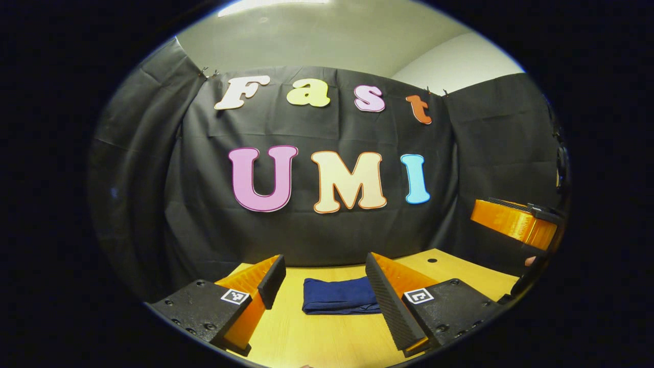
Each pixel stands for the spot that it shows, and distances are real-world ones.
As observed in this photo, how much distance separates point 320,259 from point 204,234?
602mm

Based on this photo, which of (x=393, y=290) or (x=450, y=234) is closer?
(x=393, y=290)

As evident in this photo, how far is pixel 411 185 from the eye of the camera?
0.743 meters

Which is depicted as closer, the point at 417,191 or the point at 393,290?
the point at 393,290

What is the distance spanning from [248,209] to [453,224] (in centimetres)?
112.4

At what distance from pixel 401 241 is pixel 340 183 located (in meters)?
0.467

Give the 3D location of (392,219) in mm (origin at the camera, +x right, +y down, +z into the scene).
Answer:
(315, 175, 732)

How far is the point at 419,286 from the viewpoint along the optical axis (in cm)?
6.8

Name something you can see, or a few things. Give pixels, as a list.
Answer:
- wooden table [306,342]
- dark blue jeans [340,296]

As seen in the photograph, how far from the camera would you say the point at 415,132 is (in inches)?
32.11

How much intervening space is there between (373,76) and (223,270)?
5.162ft

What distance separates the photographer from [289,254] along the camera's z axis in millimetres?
674

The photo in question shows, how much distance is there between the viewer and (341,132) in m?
0.732

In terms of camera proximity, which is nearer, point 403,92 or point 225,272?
point 225,272

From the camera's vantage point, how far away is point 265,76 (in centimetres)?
73.1

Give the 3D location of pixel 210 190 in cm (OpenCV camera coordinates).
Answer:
(-54.7, 2.0, 63.2)

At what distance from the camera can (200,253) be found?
1.988 feet

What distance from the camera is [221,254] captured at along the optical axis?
0.639 meters
